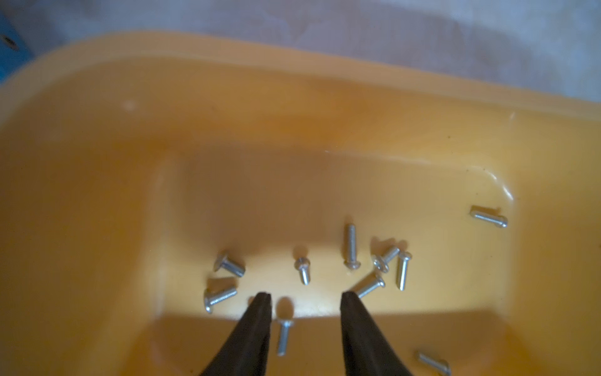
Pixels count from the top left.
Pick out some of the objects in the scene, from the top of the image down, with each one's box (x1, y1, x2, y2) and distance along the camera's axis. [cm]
- silver metal screw: [470, 210, 508, 228], 13.7 cm
- silver metal screw: [344, 224, 361, 270], 12.4 cm
- silver metal screw: [372, 246, 401, 273], 12.8 cm
- silver metal screw: [397, 251, 412, 291], 12.9 cm
- silver metal screw: [213, 253, 245, 277], 11.2 cm
- silver metal screw: [294, 257, 310, 285], 11.9 cm
- silver metal screw: [355, 272, 385, 298], 12.8 cm
- silver metal screw: [204, 287, 237, 314], 11.3 cm
- silver metal screw: [277, 320, 294, 356], 12.2 cm

